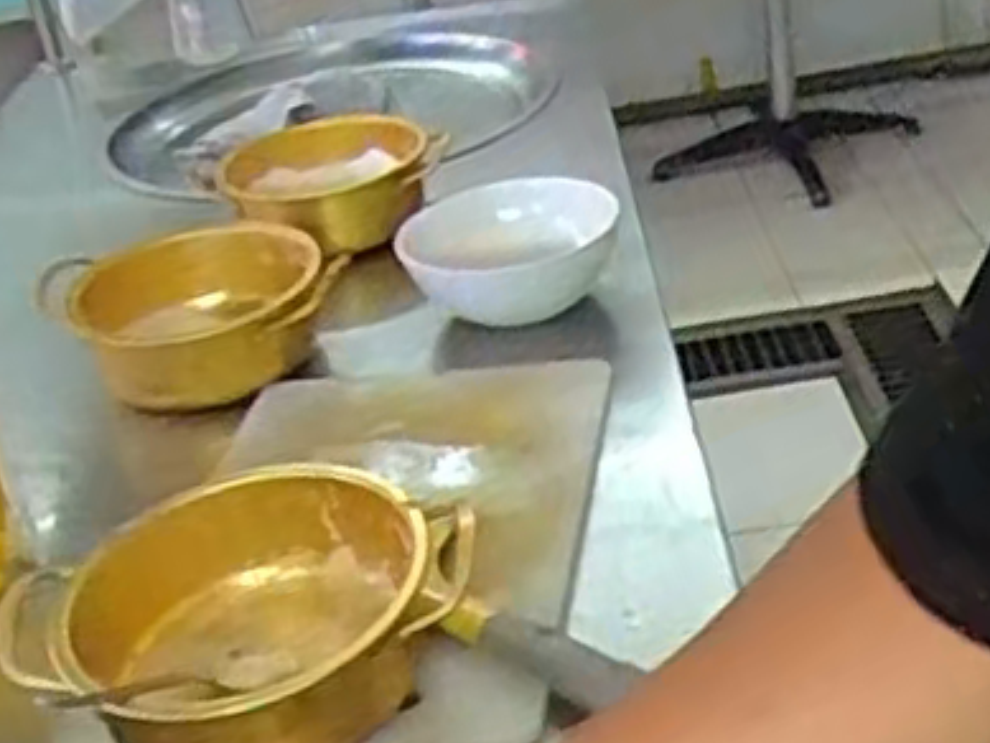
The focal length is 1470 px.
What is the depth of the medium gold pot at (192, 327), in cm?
100.3
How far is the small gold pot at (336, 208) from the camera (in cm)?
118.9
